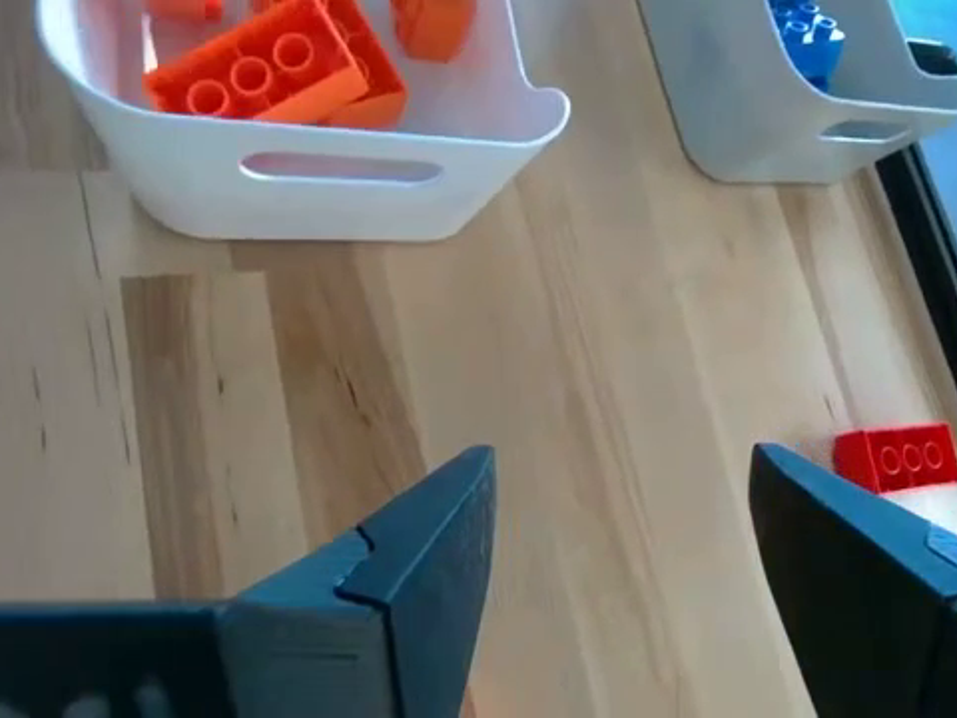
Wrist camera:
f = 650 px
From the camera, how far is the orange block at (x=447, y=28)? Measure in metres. 0.259 m
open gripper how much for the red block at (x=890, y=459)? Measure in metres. 0.029 m
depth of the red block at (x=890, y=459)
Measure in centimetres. 31.2 cm
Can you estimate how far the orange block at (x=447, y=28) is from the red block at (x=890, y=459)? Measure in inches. 11.0 in
